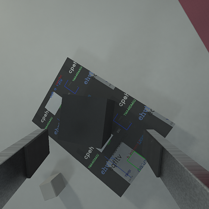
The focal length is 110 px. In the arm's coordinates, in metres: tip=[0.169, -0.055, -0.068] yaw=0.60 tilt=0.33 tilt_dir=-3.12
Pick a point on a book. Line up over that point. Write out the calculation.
Book: pixel (124, 129)
Spot straight below the gripper: (101, 136)
Offset right in the image ≈ 0.021 m
Offset up in the image ≈ -0.002 m
Image right, in the arm's axes = (cos(yaw), sin(yaw)) = (cos(0.60), sin(0.60)) = (0.825, 0.565)
Image up, in the arm's axes = (-sin(yaw), cos(yaw)) = (-0.565, 0.825)
Move = offset right × image right + offset up × image up = 0.021 × (0.825, 0.565) + (-0.002) × (-0.565, 0.825) = (0.018, 0.010) m
Target = tip + move = (0.169, -0.055) + (0.018, 0.010) = (0.187, -0.045) m
Length of the move = √(0.018² + 0.010²) = 0.021 m
Already lined up (within 0.02 m)? 0.021 ≥ 0.02, so no
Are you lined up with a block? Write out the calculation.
Block: pixel (52, 186)
Spot straight below the gripper: (101, 136)
Offset right in the image ≈ -0.094 m
Offset up in the image ≈ -0.100 m
Image right, in the arm's axes = (cos(yaw), sin(yaw)) = (cos(0.60), sin(0.60)) = (0.825, 0.565)
Image up, in the arm's axes = (-sin(yaw), cos(yaw)) = (-0.565, 0.825)
Move = offset right × image right + offset up × image up = -0.094 × (0.825, 0.565) + (-0.100) × (-0.565, 0.825) = (-0.021, -0.136) m
Target = tip + move = (0.169, -0.055) + (-0.021, -0.136) = (0.148, -0.191) m
Length of the move = √((-0.021)² + (-0.136)²) = 0.138 m
Lined up (within 0.02 m)? 0.138 ≥ 0.02, so no
